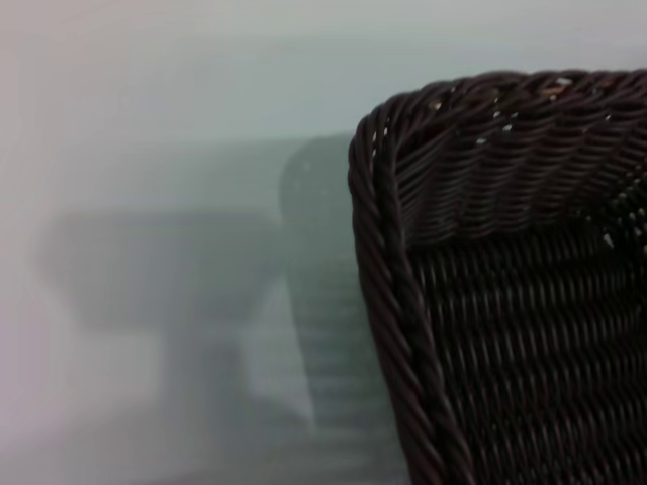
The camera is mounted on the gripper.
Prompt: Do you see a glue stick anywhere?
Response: No

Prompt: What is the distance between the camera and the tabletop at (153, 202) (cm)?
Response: 31.0

